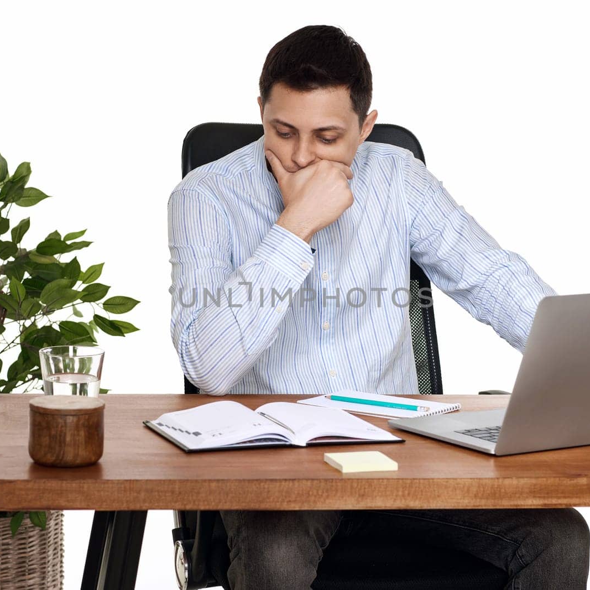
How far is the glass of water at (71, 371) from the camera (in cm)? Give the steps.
Edges: (40, 371), (102, 371)
Physical size ≈ 7.9 cm
Size in pixels = 102 - 40 = 62 px
Focal length ≈ 2000 px
Distance = focal length × physical size / size in pixels = 2000 × 7.9 / 62 = 254.8 cm
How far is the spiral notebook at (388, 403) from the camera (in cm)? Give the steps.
Edges: (298, 401), (459, 407)
Physical size ≈ 23.4 cm
Size in pixels = √((459 - 298)² + (407 - 401)²) = 161 px
Distance = focal length × physical size / size in pixels = 2000 × 23.4 / 161 = 290.7 cm
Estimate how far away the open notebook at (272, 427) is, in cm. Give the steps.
Edges: (144, 422), (401, 440)
Physical size ≈ 34.2 cm
Size in pixels = √((401 - 144)² + (440 - 422)²) = 258 px
Distance = focal length × physical size / size in pixels = 2000 × 34.2 / 258 = 265.1 cm
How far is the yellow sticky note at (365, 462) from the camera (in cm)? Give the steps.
Edges: (328, 464), (396, 461)
Physical size ≈ 8.5 cm
Size in pixels = √((396 - 328)² + (464 - 461)²) = 68 px
Distance = focal length × physical size / size in pixels = 2000 × 8.5 / 68 = 250.0 cm
